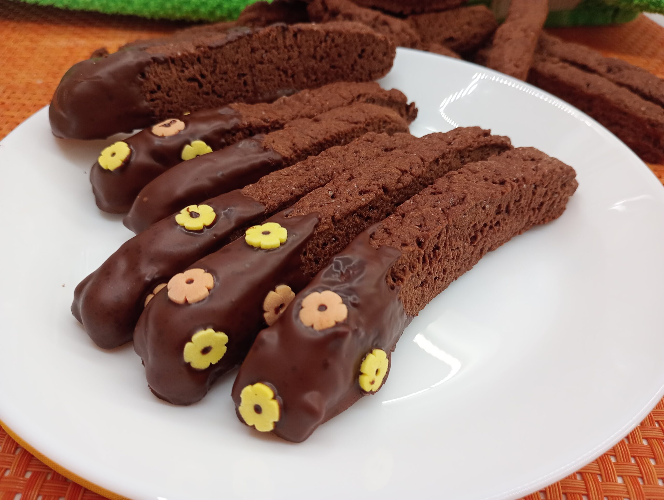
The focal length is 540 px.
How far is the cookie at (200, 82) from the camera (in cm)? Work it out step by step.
Edges: (49, 110), (388, 37)
True size ~ 13.2 cm
Size in the image = sqrt((388 - 49)**2 + (110 - 37)**2) = 347 px
Depth = focal length * true size / size in the image = 540 * 13.2 / 347 = 20.5 cm
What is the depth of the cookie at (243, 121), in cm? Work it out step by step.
Edges: (93, 193), (403, 93)
True size ~ 11.6 cm
Size in the image = sqrt((403 - 93)**2 + (193 - 93)**2) = 326 px
Depth = focal length * true size / size in the image = 540 * 11.6 / 326 = 19.2 cm
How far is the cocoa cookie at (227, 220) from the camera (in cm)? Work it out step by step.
Edges: (95, 344), (394, 133)
True size ~ 10.5 cm
Size in the image = sqrt((394 - 95)**2 + (344 - 133)**2) = 366 px
Depth = focal length * true size / size in the image = 540 * 10.5 / 366 = 15.5 cm
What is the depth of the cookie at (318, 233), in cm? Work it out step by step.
Edges: (153, 392), (480, 128)
True size ~ 11.8 cm
Size in the image = sqrt((480 - 153)**2 + (392 - 128)**2) = 420 px
Depth = focal length * true size / size in the image = 540 * 11.8 / 420 = 15.2 cm
